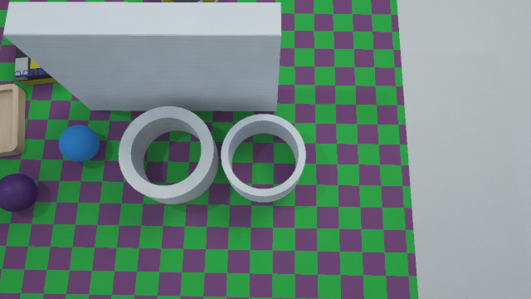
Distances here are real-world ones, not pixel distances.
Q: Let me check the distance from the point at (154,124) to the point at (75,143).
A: approx. 8.8cm
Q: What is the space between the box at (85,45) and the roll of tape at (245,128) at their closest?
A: approx. 2.0cm
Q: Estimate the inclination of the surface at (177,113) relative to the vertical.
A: approx. 89 degrees
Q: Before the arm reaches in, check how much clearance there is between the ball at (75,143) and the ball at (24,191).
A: approx. 4.3cm
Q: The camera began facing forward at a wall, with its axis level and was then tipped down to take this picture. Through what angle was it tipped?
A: approx. 75 degrees
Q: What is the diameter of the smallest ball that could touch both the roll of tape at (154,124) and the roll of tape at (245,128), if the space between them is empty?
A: approx. 0.8cm
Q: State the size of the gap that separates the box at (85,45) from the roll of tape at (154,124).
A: approx. 1.2cm
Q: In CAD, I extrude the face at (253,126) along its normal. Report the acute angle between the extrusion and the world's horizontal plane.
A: approx. 0 degrees
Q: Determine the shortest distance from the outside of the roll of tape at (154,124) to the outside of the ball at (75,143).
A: approx. 3.6cm
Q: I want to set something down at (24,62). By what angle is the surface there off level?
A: approx. 0 degrees
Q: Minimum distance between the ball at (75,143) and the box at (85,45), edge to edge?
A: approx. 2.7cm
